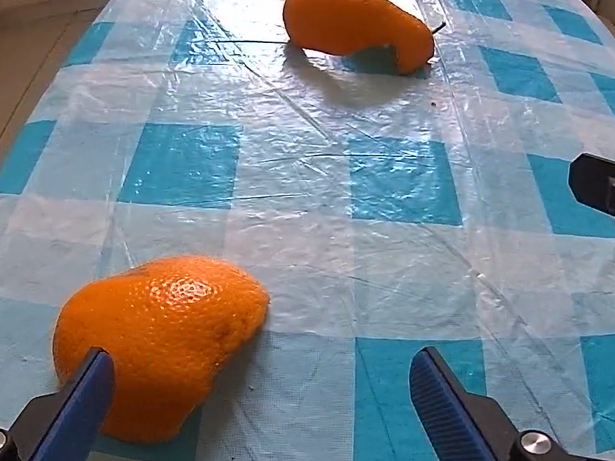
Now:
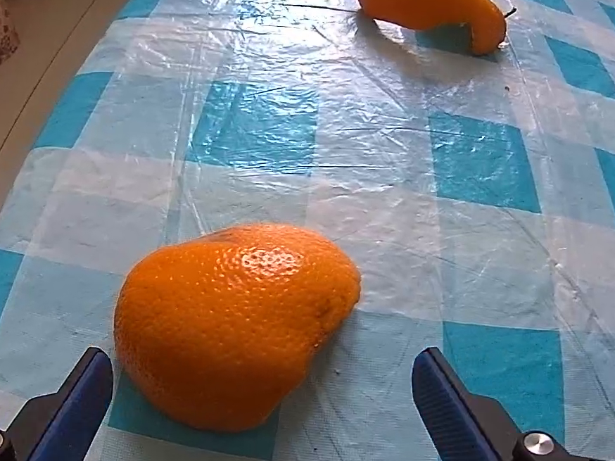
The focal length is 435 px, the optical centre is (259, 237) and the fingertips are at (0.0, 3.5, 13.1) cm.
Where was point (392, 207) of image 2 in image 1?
[306, 232]
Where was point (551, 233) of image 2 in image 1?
[473, 244]
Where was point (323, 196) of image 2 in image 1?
[240, 227]
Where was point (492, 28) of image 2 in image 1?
[417, 46]
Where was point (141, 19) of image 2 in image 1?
[84, 66]
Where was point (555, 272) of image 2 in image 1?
[477, 282]
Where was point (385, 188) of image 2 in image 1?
[300, 214]
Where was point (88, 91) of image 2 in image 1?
[35, 140]
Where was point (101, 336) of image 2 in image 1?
[46, 362]
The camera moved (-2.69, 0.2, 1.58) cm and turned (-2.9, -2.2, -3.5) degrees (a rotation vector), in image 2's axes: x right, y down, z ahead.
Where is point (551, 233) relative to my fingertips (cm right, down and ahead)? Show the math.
Match in image 1: (473, 244)
Lens distortion: too large to triangulate
Depth by eye ≈ 16.7 cm
Right of the camera ≈ 13.4 cm
Down from the camera ≈ -0.2 cm
From the fingertips = (right, down, depth) − fingertips = (13.4, -0.2, 16.7) − (0.0, 3.5, 13.1) = (13.4, -3.7, 3.6) cm
Is that point where the fingertips would close? no
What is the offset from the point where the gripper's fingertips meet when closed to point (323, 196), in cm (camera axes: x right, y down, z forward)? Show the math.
Match in image 1: (240, 227)
Lens distortion: small
Without the rotation = (240, 227) rotated by (2.9, 2.2, 3.5) degrees = (258, 204)
Parallax in x = 258 − 323 = -65 px
Pixels from centre = 258 − 259 = -1 px
Depth = (focal length × move right − pixels from centre × move ahead) ÷ parallax = (435 × (-2.69) − (-1) × 1.58) ÷ (-65) = (-1170.15 − (-1.58)) ÷ (-65) = -1168.57 ÷ (-65) = 18.0 cm
Right of the camera = (x − centre x) × depth ÷ focal length = (323 − 259) × 18.0 ÷ 435 = 2.6 cm
Down from the camera = (y − centre y) × depth ÷ focal length = (196 − 237) × 18.0 ÷ 435 = -1.7 cm
From the fingertips = (right, down, depth) − fingertips = (2.6, -1.7, 18.0) − (0.0, 3.5, 13.1) = (2.6, -5.2, 4.9) cm
Is that point where the fingertips would close? no
